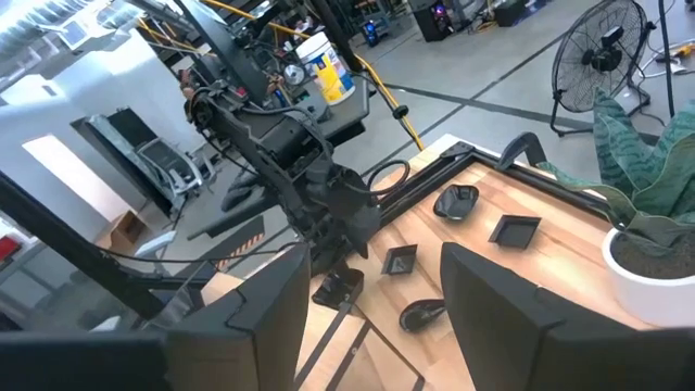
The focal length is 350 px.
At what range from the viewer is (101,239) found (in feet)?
16.09

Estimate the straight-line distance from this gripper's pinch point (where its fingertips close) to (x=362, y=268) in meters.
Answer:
0.60

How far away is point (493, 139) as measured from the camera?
7.781ft

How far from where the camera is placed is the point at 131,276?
0.65m

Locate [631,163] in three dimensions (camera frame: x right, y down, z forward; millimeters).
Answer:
(268, -32, 325)

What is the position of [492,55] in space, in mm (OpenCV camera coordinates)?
(1473, -1417, 3487)

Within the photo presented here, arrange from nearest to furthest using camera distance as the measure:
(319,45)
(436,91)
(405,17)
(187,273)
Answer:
1. (187,273)
2. (319,45)
3. (436,91)
4. (405,17)

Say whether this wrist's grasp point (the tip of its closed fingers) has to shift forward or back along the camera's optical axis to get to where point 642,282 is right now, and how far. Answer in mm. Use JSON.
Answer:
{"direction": "forward", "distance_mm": 226}

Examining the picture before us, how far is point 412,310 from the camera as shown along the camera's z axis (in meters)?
0.54

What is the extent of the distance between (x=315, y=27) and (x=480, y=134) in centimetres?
170.9

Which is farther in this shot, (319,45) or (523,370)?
(319,45)

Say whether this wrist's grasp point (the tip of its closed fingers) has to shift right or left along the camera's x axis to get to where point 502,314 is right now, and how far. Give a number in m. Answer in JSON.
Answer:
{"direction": "right", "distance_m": 0.022}

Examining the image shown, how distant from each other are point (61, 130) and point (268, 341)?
608.0 cm

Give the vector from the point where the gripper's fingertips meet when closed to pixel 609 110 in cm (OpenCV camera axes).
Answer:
(24.4, -10.3, 22.5)

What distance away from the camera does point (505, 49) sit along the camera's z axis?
11.221 feet

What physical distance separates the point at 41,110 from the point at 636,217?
6.16 meters

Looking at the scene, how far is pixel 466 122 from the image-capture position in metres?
2.76

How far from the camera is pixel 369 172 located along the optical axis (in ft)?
9.60

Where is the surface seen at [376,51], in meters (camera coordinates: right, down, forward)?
(0.551, -2.559, 6.133)

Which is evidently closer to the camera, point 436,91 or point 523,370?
point 523,370

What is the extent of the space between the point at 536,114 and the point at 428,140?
809 mm

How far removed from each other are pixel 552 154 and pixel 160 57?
5.23 m

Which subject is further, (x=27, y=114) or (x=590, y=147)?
(x=27, y=114)

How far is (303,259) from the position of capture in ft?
0.30

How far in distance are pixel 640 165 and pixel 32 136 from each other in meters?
6.06

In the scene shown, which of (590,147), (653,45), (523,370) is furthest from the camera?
(653,45)

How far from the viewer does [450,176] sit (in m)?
0.76
